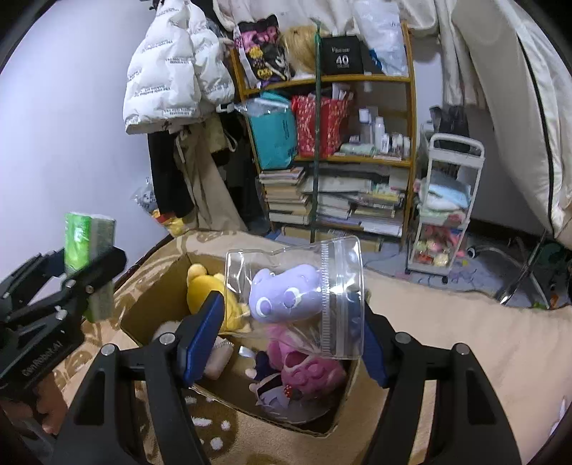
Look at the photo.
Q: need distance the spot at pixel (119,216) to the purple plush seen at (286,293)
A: 123.0 cm
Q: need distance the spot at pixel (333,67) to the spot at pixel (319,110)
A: 18.8 cm
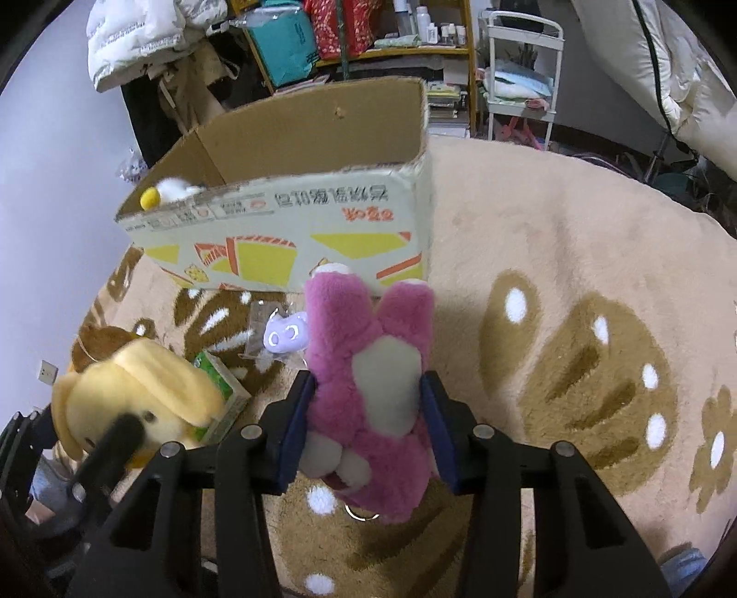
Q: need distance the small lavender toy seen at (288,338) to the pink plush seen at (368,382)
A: 10.0 cm
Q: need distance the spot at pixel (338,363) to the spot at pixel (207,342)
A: 17.3 cm
